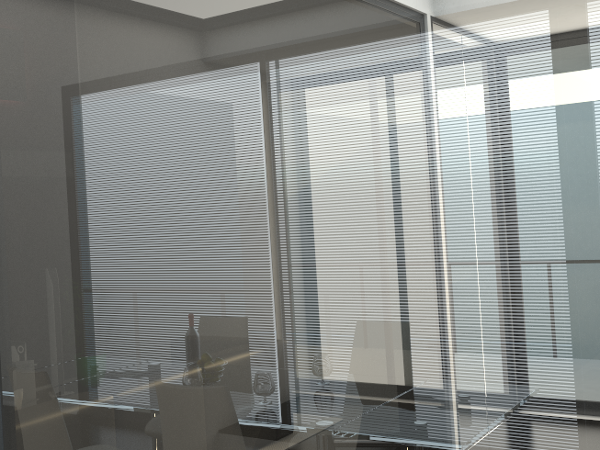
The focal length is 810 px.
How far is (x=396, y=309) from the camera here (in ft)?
5.00

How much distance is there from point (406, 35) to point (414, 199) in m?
0.30

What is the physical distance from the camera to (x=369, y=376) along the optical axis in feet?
5.12

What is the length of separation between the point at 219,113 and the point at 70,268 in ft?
1.91

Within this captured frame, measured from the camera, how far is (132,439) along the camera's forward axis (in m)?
1.89

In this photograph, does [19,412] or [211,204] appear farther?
[19,412]

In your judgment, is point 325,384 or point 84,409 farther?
point 84,409

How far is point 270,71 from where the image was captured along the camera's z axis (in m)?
1.64

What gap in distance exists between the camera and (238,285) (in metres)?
1.71

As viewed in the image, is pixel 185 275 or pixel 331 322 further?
pixel 185 275

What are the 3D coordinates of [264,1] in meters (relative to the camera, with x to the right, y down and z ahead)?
(-0.07, -0.46, 1.64)

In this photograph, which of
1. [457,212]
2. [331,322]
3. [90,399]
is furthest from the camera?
[90,399]

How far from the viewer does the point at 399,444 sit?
5.04ft

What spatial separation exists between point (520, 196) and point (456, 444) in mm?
453

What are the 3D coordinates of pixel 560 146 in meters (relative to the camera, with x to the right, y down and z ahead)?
(0.42, -0.13, 1.36)

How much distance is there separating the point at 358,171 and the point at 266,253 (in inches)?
10.6

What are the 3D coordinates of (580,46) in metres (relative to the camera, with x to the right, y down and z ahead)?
(0.45, -0.29, 1.33)

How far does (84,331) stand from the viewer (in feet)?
6.41

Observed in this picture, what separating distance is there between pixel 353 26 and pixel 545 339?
660 mm

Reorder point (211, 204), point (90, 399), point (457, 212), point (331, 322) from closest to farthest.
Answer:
1. point (457, 212)
2. point (331, 322)
3. point (211, 204)
4. point (90, 399)

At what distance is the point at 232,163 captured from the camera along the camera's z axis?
170 centimetres

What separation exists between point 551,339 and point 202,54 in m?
0.90

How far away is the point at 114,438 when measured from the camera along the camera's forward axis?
1916 millimetres
